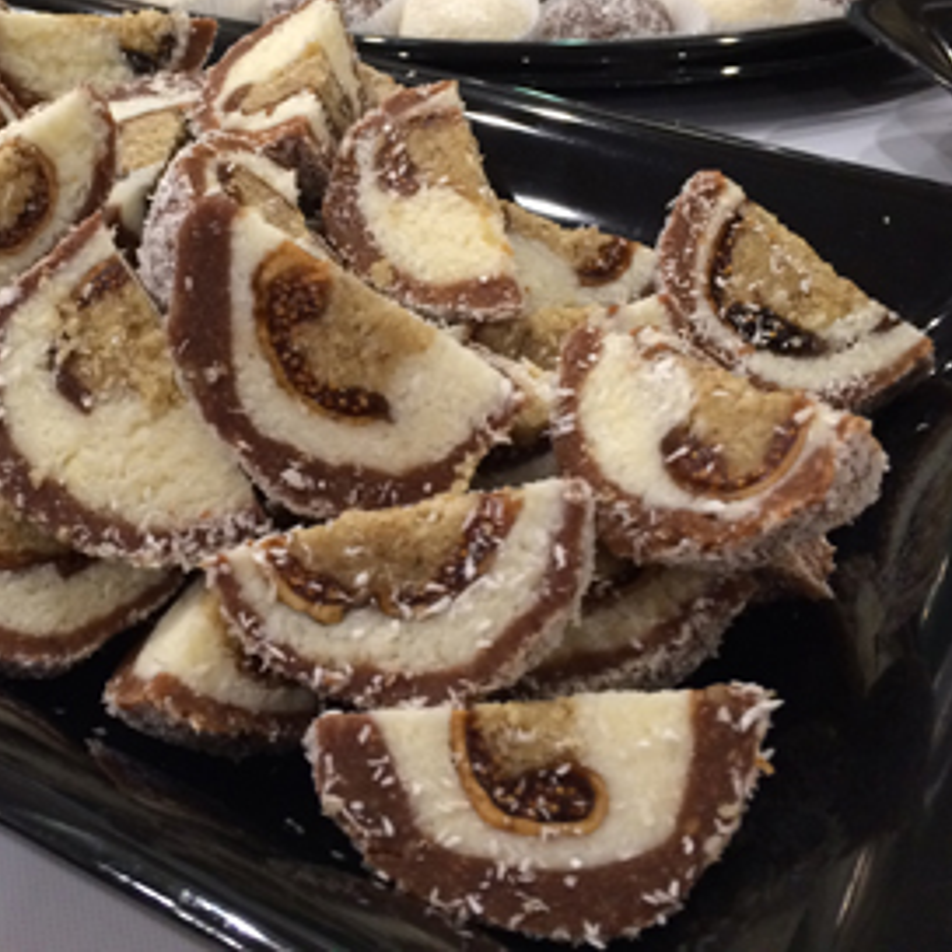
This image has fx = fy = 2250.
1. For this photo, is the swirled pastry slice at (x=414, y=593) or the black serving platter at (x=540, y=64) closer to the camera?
The swirled pastry slice.
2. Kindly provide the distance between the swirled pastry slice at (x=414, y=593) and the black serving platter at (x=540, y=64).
0.257 m.
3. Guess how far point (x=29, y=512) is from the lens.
0.483 m.
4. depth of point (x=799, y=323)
0.524 m.
